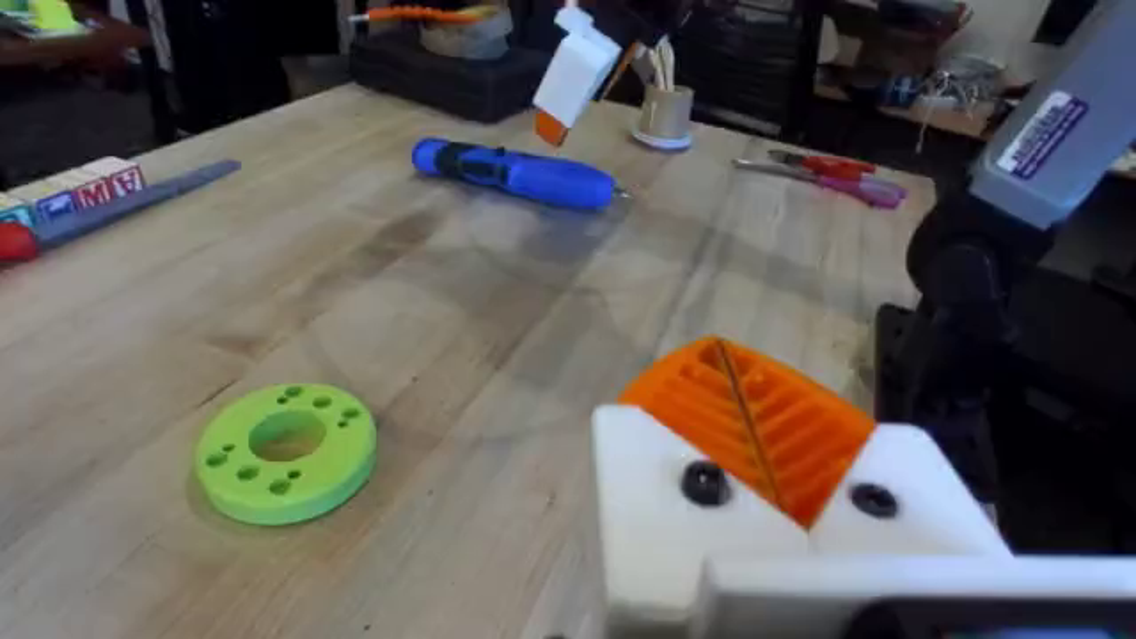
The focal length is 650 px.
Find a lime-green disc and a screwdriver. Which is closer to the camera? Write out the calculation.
Lime-green disc: pixel (286, 446), depth: about 35.6 cm
Screwdriver: pixel (561, 183), depth: about 61.7 cm
Compare the depths: 35.6 < 61.7
Closer to the camera: lime-green disc
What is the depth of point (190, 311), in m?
0.45
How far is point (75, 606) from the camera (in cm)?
27.6
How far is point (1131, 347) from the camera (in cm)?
112.1
